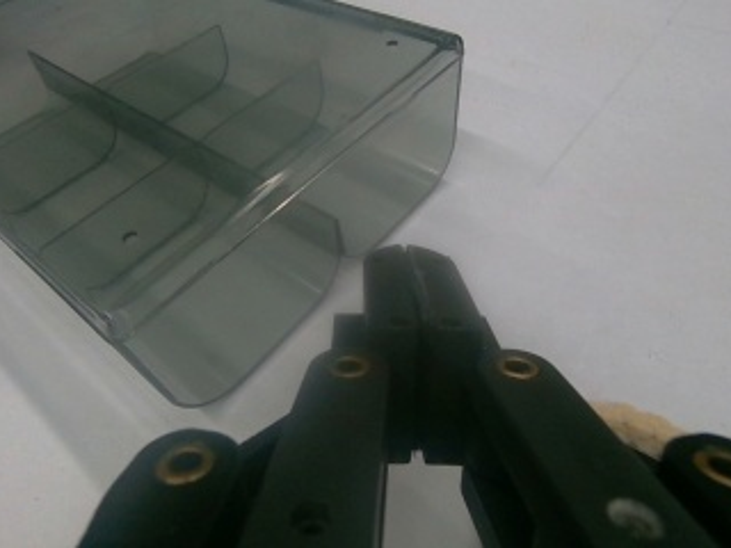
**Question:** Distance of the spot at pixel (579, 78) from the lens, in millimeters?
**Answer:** Estimated at 210mm.

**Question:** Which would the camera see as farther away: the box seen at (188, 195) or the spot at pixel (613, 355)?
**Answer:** The box seen at (188, 195) is the farther one.

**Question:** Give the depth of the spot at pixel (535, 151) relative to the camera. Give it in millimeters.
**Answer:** It's roughly 183mm from the lens.

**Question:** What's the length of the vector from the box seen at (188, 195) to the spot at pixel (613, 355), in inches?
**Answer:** approx 5.9in

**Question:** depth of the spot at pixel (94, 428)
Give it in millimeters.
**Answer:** It's 130mm away.

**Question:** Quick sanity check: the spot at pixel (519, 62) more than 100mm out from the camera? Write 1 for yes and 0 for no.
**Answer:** 1

